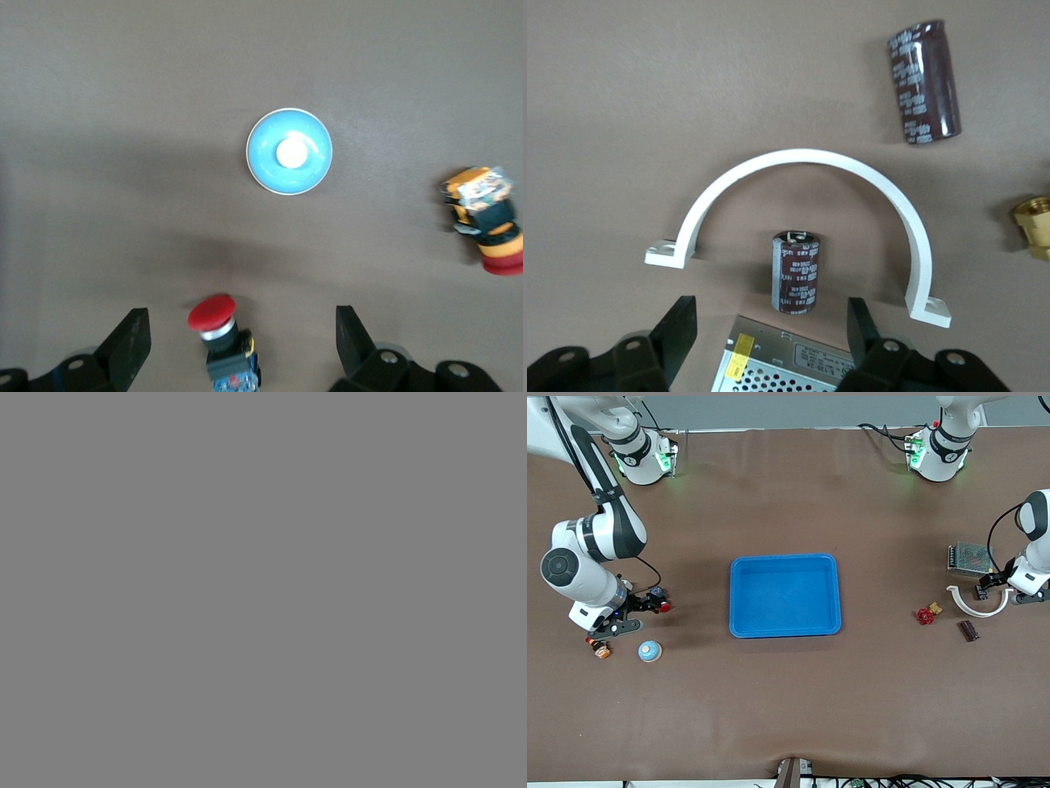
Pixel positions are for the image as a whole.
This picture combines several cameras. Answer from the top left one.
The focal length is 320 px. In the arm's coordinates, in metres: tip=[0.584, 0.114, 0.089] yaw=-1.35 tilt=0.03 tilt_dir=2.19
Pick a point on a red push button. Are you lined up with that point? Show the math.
Red push button: at (221, 335)
Going straight down, the gripper lands at: (252, 256)
Error right in the image ~ -0.022 m
Error up in the image ~ -0.052 m
Image right, in the arm's axes = (cos(yaw), sin(yaw)) = (cos(-1.35), sin(-1.35)) = (0.219, -0.976)
Image up, in the arm's axes = (-sin(yaw), cos(yaw)) = (0.976, 0.219)
Move = error right * image right + error up * image up = -0.022 * (0.219, -0.976) + (-0.052) * (0.976, 0.219) = (-0.056, 0.010) m
New position = tip + move = (0.584, 0.114) + (-0.056, 0.010) = (0.528, 0.124) m
Length of the move = sqrt((-0.056)**2 + 0.010**2) = 0.057 m
Lined up (within 0.02 m)? 0.057 >= 0.02, so no
